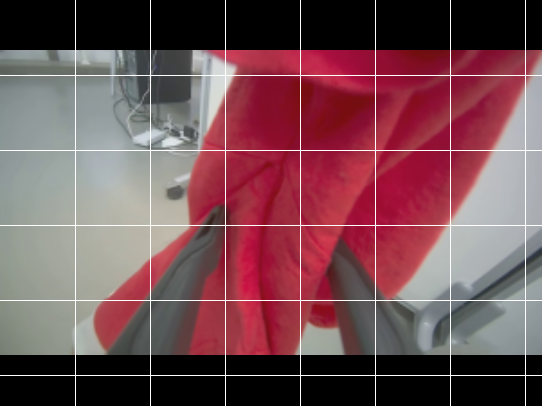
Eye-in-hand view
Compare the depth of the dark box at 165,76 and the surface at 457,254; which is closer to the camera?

the surface at 457,254

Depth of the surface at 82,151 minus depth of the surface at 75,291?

18.3 in

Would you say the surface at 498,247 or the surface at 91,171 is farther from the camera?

the surface at 91,171

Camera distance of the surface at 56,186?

29.9 in

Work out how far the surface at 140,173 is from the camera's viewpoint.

36.7 in

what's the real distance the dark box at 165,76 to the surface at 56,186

51.8 in

